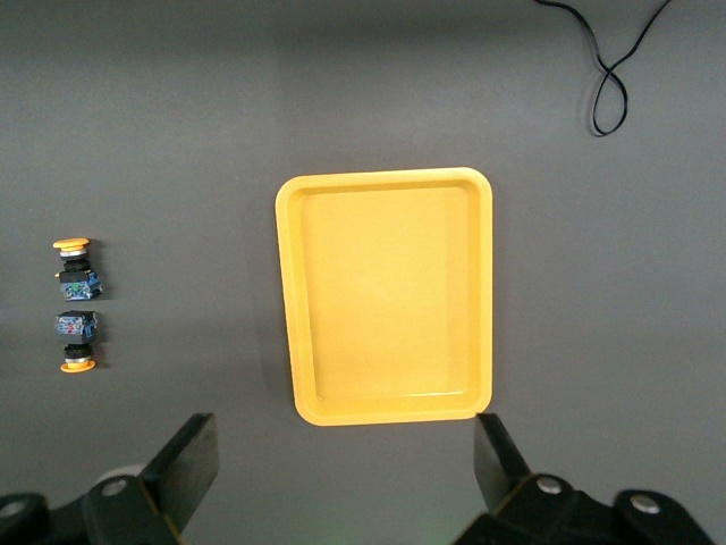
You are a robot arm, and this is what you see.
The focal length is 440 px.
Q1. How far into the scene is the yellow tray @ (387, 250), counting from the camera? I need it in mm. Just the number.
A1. 574

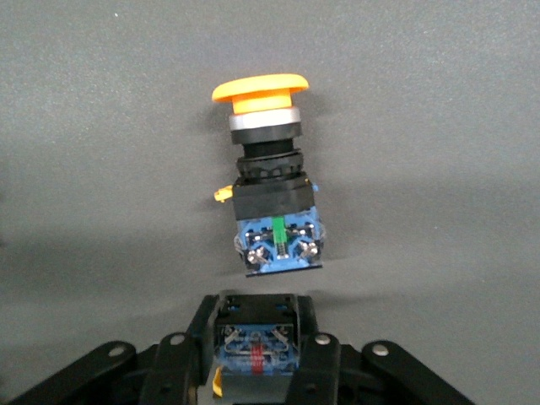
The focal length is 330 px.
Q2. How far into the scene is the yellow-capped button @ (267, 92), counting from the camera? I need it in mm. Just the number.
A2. 122

